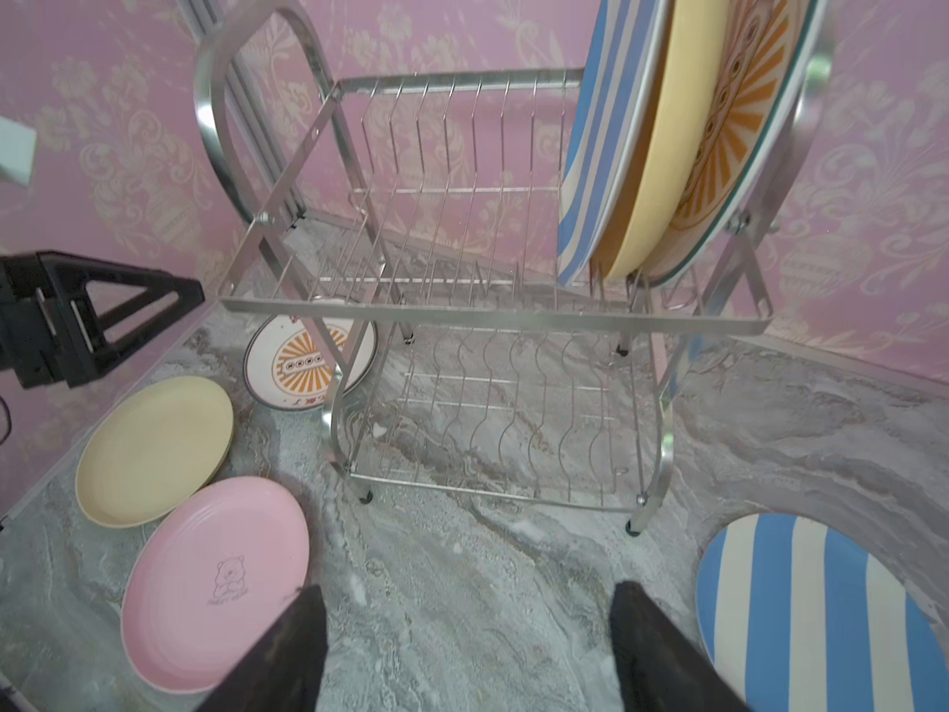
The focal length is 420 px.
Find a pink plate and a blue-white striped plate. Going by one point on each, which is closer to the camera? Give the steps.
Pink plate: at (223, 559), depth ≈ 48.3 cm
Blue-white striped plate: at (820, 643), depth ≈ 39.4 cm
Comparison: 39.4 < 48.3
Answer: blue-white striped plate
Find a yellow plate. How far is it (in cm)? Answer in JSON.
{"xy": [156, 449], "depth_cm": 56.5}
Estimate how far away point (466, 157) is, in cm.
62.0
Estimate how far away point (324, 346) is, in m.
0.39
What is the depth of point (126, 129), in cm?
59.0
